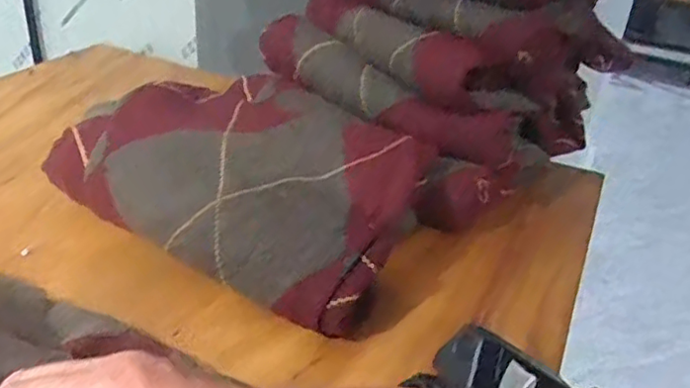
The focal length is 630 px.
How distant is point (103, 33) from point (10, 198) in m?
0.65

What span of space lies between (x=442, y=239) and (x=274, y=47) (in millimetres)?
338

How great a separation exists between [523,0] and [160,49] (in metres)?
0.76

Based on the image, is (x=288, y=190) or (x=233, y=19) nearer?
(x=288, y=190)

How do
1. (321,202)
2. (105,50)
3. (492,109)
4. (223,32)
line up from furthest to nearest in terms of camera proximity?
(223,32)
(105,50)
(492,109)
(321,202)

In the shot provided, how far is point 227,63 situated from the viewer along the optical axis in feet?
3.74

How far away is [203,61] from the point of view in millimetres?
1089

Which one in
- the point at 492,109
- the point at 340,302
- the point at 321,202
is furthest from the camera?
the point at 492,109

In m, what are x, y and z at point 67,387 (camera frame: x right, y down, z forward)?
(-0.105, 0.073, 0.239)

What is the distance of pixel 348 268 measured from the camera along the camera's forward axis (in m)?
0.49

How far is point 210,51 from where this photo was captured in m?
1.10

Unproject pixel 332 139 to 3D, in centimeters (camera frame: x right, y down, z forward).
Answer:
(-1.2, -5.2, 60.0)

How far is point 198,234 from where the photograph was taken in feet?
1.77

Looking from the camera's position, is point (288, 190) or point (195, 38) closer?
point (288, 190)

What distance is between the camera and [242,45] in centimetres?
122.2

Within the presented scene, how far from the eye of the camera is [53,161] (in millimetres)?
611

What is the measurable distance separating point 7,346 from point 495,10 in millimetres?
489

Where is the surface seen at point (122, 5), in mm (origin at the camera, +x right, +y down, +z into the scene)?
(-404, -341, 1142)

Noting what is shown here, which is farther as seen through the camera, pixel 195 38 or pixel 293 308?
pixel 195 38

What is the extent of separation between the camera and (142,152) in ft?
1.88

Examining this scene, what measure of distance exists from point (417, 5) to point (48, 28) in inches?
34.02

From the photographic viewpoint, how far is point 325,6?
2.946 ft
